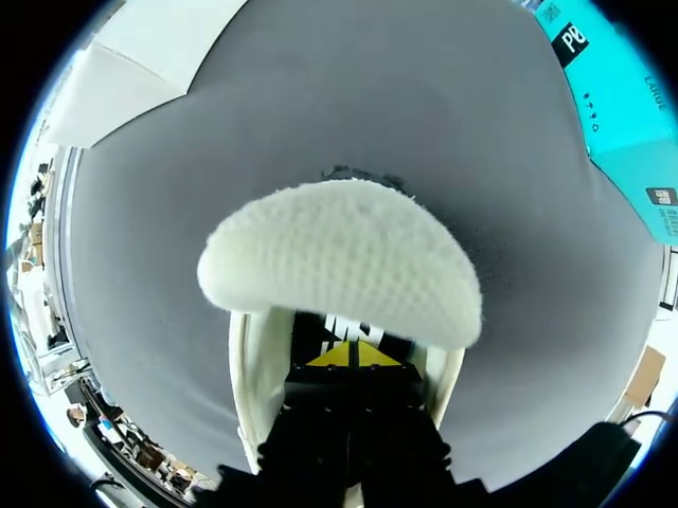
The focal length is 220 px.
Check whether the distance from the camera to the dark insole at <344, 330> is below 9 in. yes
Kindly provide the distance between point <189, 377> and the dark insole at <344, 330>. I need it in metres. 0.203
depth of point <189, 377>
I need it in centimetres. 16.2
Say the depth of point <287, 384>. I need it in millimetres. 66
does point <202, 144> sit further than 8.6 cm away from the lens yes
